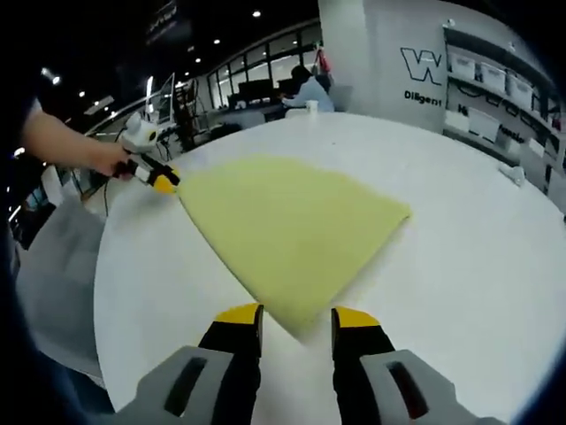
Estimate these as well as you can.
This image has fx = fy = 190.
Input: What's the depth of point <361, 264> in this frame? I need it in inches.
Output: 6.5 inches
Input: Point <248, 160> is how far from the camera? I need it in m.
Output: 0.415 meters
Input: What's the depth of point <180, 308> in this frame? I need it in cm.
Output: 14.5 centimeters
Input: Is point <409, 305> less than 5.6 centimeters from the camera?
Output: no
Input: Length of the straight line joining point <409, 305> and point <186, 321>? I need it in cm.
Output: 19.9 centimeters
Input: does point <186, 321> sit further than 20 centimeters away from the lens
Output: no
